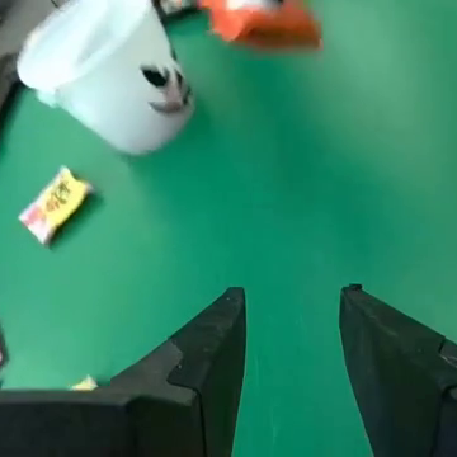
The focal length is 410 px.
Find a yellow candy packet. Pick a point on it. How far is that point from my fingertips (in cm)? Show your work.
Where the fingertips would meet: at (294, 304), depth ≈ 11.0 cm
Yellow candy packet: at (62, 197), depth ≈ 43.8 cm
Ahead = object depth - fingertip depth = 43.8 - 11.0 = 32.8 cm
Right of the fingertips ≈ -21.7 cm
Down from the fingertips ≈ -5.7 cm
Distance = √(ahead² + right² + down²) = √(32.8² + (-21.7)² + (-5.7)²) = 39.7 cm
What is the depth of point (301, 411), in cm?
25.4
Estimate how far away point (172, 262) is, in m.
0.351
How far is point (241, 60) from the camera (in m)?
0.456
